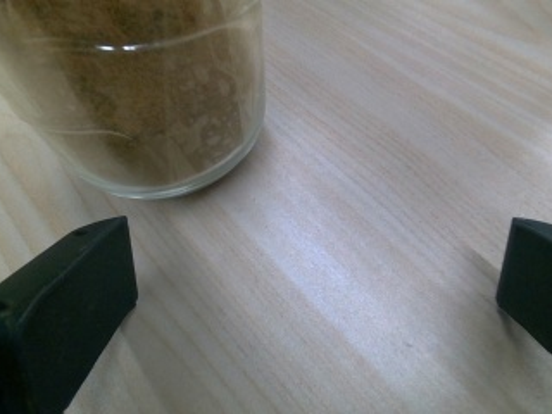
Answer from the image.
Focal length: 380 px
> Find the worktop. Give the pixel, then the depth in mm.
[399, 173], 145 millimeters
